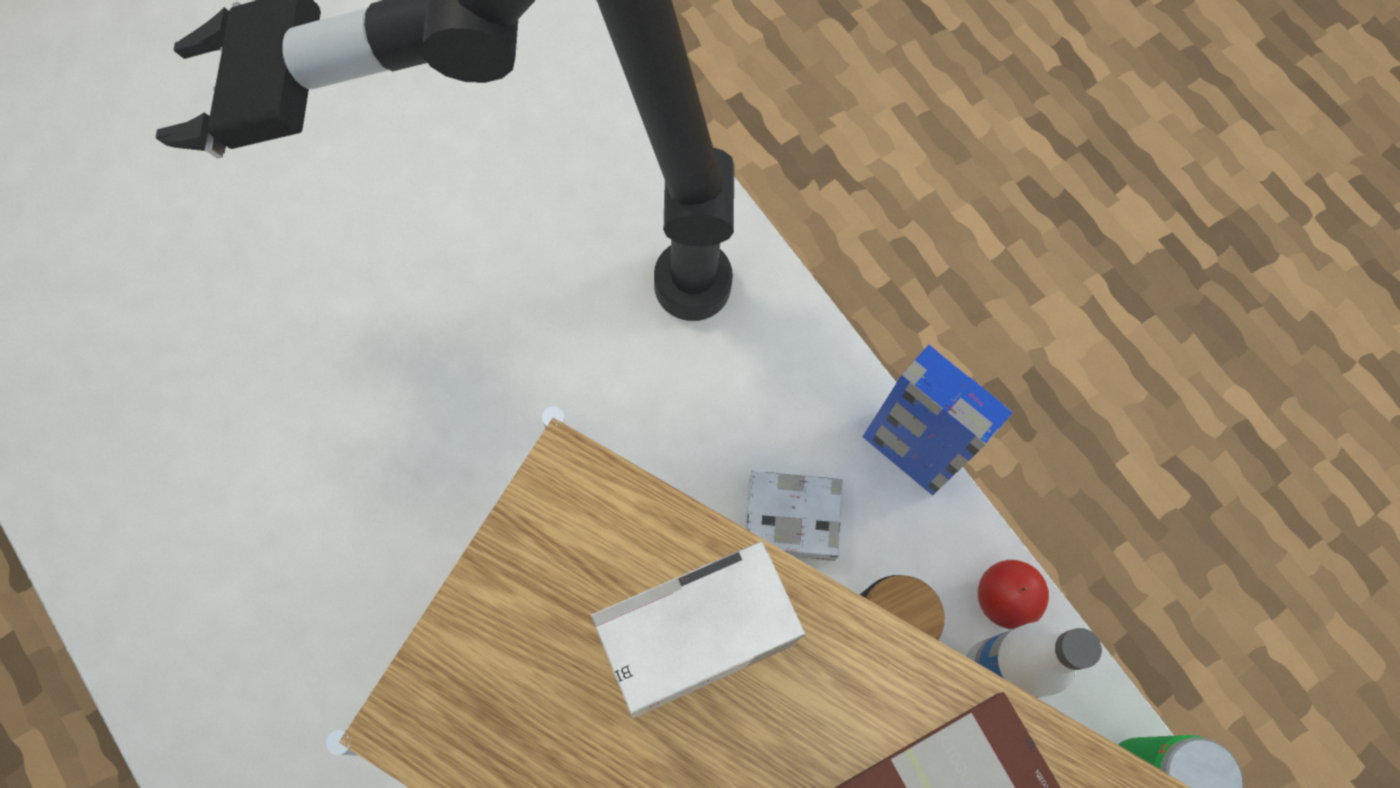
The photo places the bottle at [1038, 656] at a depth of 89.5 centimetres.
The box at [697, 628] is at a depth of 64.4 centimetres.
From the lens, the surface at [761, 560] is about 65.8 centimetres away.
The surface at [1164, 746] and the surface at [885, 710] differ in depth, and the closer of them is the surface at [885, 710].
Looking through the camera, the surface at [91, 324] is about 114.0 centimetres away.
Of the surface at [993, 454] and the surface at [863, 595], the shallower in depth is the surface at [863, 595].
